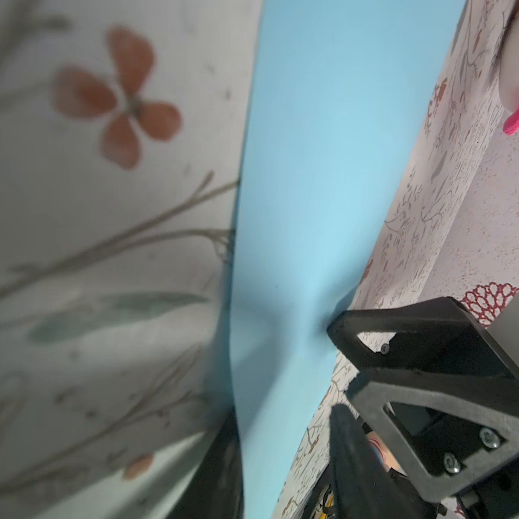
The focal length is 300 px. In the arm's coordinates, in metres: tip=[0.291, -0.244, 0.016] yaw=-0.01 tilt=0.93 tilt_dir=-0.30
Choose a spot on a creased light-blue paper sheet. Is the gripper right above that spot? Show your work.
Creased light-blue paper sheet: pixel (352, 44)
Going straight down, the gripper lands at: (253, 391)
Offset right in the image ≈ 0.036 m
Offset up in the image ≈ 0.090 m
Image right, in the arm's axes = (cos(yaw), sin(yaw)) = (cos(-0.01), sin(-0.01)) = (1.000, -0.010)
Image up, in the arm's axes = (-sin(yaw), cos(yaw)) = (0.010, 1.000)
Move = offset right * image right + offset up * image up = 0.036 * (1.000, -0.010) + 0.090 * (0.010, 1.000) = (0.037, 0.090) m
Goal = tip + move = (0.291, -0.244) + (0.037, 0.090) = (0.328, -0.154) m
Distance to move = sqrt(0.037^2 + 0.090^2) = 0.097 m
Lined up (within 0.02 m)? 0.097 >= 0.02, so no
